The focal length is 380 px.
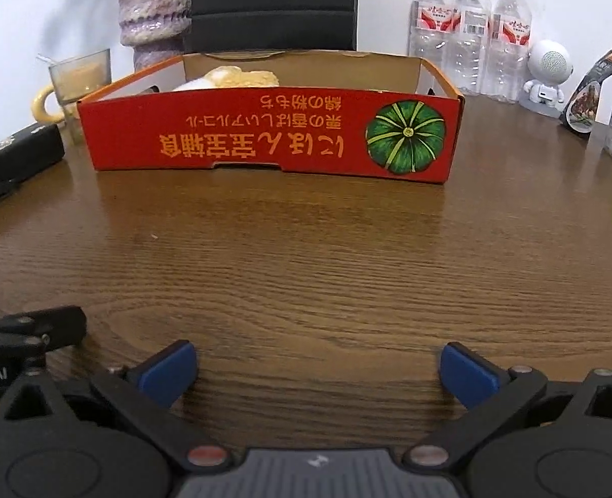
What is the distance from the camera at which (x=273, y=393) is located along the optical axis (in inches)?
5.74

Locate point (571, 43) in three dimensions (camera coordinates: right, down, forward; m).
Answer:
(0.474, -0.376, 0.480)

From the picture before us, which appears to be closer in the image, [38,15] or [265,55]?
[265,55]

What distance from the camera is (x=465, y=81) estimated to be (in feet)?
1.858

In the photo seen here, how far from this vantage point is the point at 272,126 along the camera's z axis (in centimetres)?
27.5

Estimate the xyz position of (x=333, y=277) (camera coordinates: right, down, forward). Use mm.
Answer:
(14, 15, 201)

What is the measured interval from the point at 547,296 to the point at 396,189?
137 mm

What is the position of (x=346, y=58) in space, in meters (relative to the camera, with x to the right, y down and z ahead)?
(0.050, -0.242, 0.434)

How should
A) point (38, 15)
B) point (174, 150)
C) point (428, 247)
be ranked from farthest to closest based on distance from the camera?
point (38, 15)
point (174, 150)
point (428, 247)

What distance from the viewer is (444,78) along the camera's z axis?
11.87 inches

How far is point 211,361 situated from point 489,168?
29.4 centimetres

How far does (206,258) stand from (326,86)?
33.8 centimetres

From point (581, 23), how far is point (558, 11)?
0.053 meters

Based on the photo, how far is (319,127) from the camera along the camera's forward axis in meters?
0.270

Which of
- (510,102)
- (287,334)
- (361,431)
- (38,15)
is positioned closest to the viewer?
(361,431)

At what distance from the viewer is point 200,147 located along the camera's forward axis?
296 millimetres

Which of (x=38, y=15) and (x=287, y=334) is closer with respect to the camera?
(x=287, y=334)

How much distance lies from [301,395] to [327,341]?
0.100 ft

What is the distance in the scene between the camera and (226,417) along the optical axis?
0.449 feet

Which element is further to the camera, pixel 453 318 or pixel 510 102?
pixel 510 102

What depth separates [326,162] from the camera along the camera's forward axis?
0.288 m

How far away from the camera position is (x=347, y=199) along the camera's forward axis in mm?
267

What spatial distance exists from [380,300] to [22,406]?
6.37 inches
